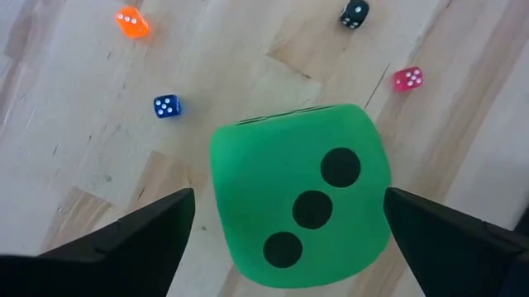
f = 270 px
Query: Is the gripper's aim off the green die near x=300, y=167 by no more than 3 cm? Write 1 for yes and 0 for no.
Result: 1
Query: need to line the fingers up with the orange-red die near x=131, y=21, which way, left or right?
Result: left
Query: How far must I push the gripper forward so the fingertips line up with the orange-red die near x=131, y=21 (centimetres)? Round it. Leave out the unit.
Result: 8
